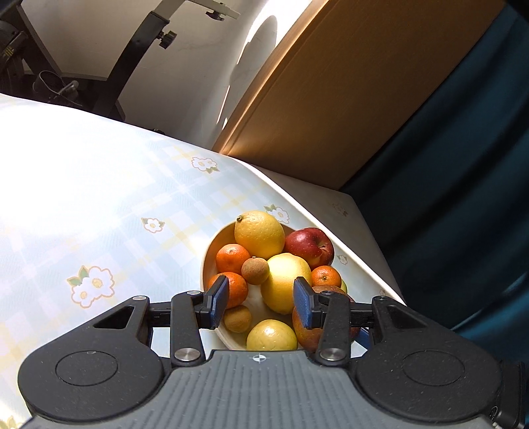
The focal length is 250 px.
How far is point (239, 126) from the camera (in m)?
0.400
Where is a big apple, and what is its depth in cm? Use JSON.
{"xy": [303, 340], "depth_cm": 19.5}
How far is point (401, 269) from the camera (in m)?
0.509
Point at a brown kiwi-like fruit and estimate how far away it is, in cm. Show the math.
Position in the image: (254, 271)
Opposite edges: (241, 271), (269, 271)
Span in the image = 269 - 241 = 28 px
Real span ≈ 2.5 cm
Depth = focal length · real span / span in the image = 250 · 2.5 / 28 = 22.3 cm
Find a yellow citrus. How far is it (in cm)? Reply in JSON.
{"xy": [259, 234], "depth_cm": 24.6}
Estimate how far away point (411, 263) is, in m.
0.490
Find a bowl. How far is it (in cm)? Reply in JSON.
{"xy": [207, 260], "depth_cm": 21.9}
